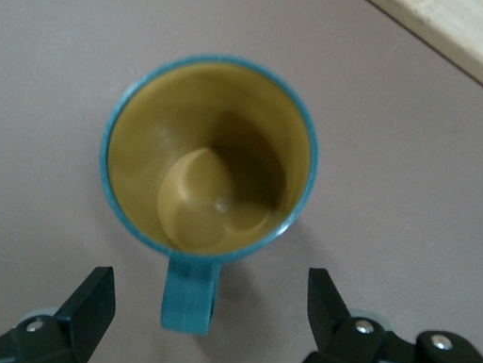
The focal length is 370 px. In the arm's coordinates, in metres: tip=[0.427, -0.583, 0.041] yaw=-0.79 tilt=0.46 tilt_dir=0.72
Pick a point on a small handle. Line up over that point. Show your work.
Small handle: pixel (191, 282)
Where the gripper would land: (210, 292)
Offset right in the image ≈ -0.006 m
Offset up in the image ≈ 0.003 m
Image right, in the arm's axes = (cos(yaw), sin(yaw)) = (cos(-0.79), sin(-0.79)) = (0.704, -0.710)
Image up, in the arm's axes = (-sin(yaw), cos(yaw)) = (0.710, 0.704)
Move = offset right · image right + offset up · image up = -0.006 · (0.704, -0.710) + 0.003 · (0.710, 0.704) = (-0.002, 0.006) m
Goal = tip + move = (0.427, -0.583) + (-0.002, 0.006) = (0.425, -0.577) m
Distance to move = √((-0.002)² + 0.006²) = 0.006 m
Lined up already (within 0.02 m)? 0.006 < 0.02, so yes
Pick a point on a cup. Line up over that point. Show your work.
Cup: pixel (210, 155)
Where the gripper would land: (210, 292)
Offset right in the image ≈ -0.002 m
Offset up in the image ≈ 0.078 m
Image right, in the arm's axes = (cos(yaw), sin(yaw)) = (cos(-0.79), sin(-0.79)) = (0.704, -0.710)
Image up, in the arm's axes = (-sin(yaw), cos(yaw)) = (0.710, 0.704)
Move = offset right · image right + offset up · image up = -0.002 · (0.704, -0.710) + 0.078 · (0.710, 0.704) = (0.054, 0.056) m
Goal = tip + move = (0.427, -0.583) + (0.054, 0.056) = (0.481, -0.527) m
Distance to move = √(0.054² + 0.056²) = 0.078 m
Lined up already (within 0.02 m)? 0.078 ≥ 0.02, so no
